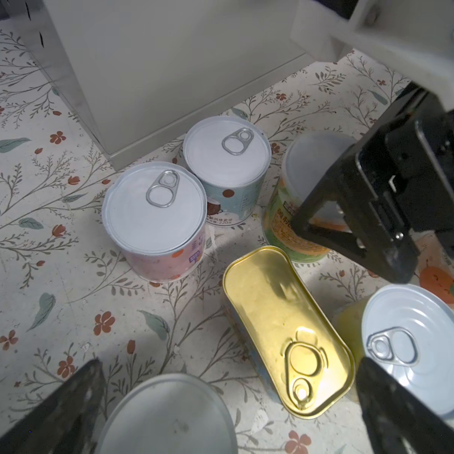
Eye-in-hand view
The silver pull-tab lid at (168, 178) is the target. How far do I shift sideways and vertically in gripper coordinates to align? Go 4.4 centimeters left and 3.0 centimeters up.
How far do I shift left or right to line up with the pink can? Should be 5.1 centimeters left.
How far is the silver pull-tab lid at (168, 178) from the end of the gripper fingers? That's about 14.4 centimeters.
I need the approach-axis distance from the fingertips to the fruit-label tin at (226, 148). Looks like 16.1 centimeters.
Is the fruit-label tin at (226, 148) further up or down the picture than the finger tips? The fruit-label tin at (226, 148) is further up in the picture.
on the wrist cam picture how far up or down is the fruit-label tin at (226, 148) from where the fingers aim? Looks like 4.6 centimeters up.
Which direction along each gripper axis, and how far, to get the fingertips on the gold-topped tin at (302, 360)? Move 4.8 centimeters right, 5.6 centimeters down and 4.8 centimeters forward.
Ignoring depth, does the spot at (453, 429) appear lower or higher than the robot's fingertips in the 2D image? In the 2D image, the spot at (453, 429) appears lower than the robot's fingertips.
